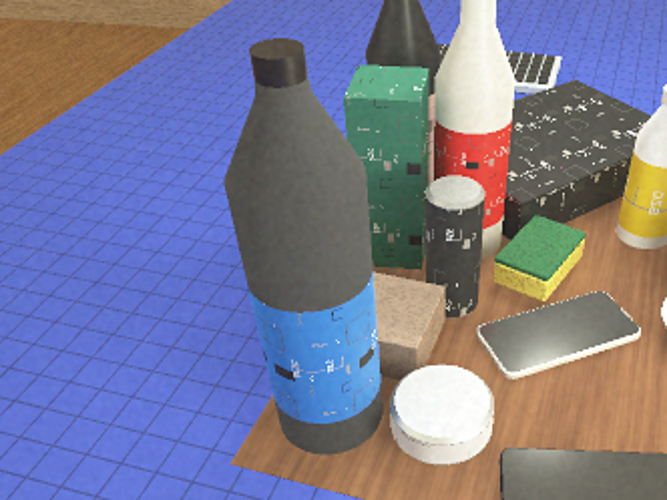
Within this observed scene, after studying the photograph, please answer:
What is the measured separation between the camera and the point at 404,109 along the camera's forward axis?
0.624 metres

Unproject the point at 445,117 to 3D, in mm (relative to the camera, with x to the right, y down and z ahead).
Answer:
(106, -125, 654)

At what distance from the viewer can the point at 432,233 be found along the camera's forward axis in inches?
24.06

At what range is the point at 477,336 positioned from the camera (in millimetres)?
635

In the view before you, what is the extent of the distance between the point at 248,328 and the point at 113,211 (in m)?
0.284

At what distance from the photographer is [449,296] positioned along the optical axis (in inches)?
25.25

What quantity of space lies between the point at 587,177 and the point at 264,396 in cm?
43.3

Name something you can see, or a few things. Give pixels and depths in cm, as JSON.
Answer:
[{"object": "can", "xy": [455, 239], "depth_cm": 60.2}]

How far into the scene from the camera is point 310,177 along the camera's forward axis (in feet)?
1.335

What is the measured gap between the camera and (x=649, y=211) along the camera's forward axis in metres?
0.697

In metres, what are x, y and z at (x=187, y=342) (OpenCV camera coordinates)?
(-0.137, 0.089, 0.672)

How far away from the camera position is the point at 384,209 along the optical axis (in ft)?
2.272

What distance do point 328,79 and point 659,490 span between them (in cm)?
84.4

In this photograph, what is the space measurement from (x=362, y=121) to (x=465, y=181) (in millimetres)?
110

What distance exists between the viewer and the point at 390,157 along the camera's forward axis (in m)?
0.656
